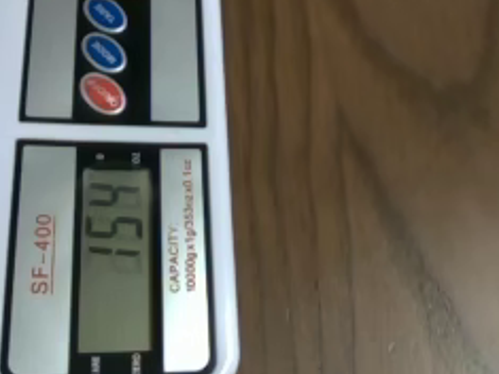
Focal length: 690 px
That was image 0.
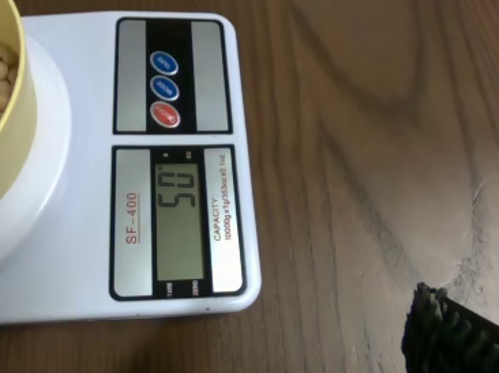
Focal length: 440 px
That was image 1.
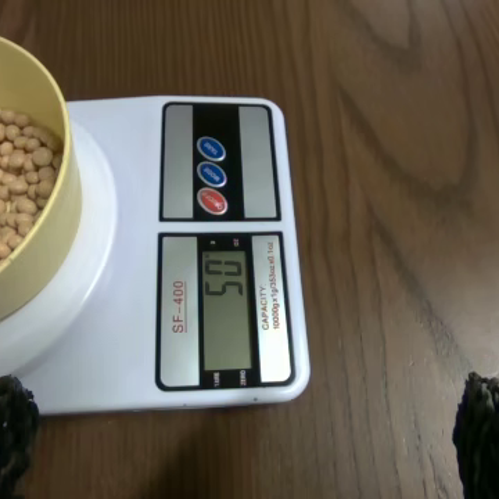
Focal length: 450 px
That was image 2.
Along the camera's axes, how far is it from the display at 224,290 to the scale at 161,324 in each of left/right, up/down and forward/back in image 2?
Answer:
Left: 2.5 centimeters, down: 1.4 centimeters, back: 0.9 centimeters
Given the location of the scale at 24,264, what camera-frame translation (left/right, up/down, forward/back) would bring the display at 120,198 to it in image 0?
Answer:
Left: 2.4 centimeters, down: 1.7 centimeters, back: 1.3 centimeters
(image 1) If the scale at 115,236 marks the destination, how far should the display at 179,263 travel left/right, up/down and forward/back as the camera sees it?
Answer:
Left: 2.7 centimeters, up: 1.1 centimeters, forward: 0.2 centimeters
